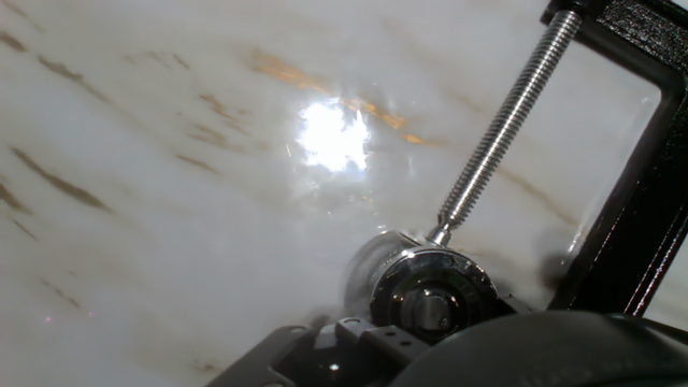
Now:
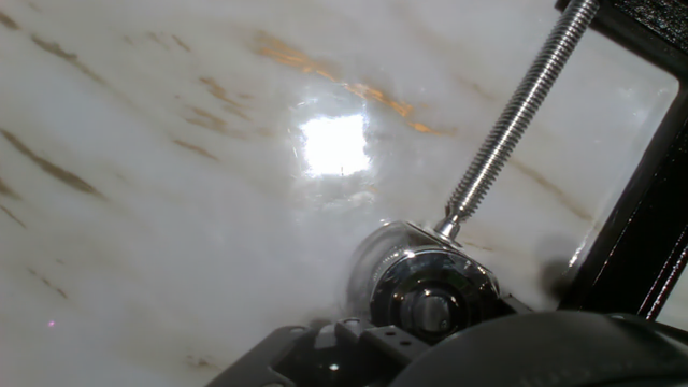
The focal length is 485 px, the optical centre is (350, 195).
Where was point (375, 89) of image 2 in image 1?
[369, 103]
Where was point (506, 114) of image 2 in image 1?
[494, 126]
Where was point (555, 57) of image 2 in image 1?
[539, 71]
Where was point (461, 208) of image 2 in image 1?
[452, 216]
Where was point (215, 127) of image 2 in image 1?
[216, 142]
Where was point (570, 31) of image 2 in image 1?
[554, 46]
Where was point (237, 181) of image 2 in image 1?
[237, 193]
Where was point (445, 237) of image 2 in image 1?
[437, 244]
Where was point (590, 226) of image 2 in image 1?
[577, 231]
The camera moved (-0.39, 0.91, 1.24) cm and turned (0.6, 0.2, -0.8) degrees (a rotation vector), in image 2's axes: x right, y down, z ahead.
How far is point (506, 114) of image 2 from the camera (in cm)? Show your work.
Same point in image 1: (494, 126)
Lens distortion: small
Without the rotation = (494, 126) rotated by (-0.6, -0.2, 0.8) degrees = (493, 133)
Shift in y = 133 − 114 = 19 px
Pixels from centre = 133 − 195 = -62 px
Depth = (focal length × move down − pixels from centre × move ahead) ÷ shift = (485 × 0.91 − (-62) × 1.24) ÷ 19 = (441.35 − (-76.88)) ÷ 19 = 518.23 ÷ 19 = 27.3 cm
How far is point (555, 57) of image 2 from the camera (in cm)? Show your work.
Same point in image 1: (539, 71)
Lens distortion: small
Without the rotation = (539, 71) rotated by (-0.6, -0.2, 0.8) degrees = (538, 79)
Shift in y = 79 − 57 = 22 px
Pixels from centre = 79 − 195 = -116 px
Depth = (focal length × move down − pixels from centre × move ahead) ÷ shift = (485 × 0.91 − (-116) × 1.24) ÷ 22 = (441.35 − (-143.84)) ÷ 22 = 585.19 ÷ 22 = 26.6 cm
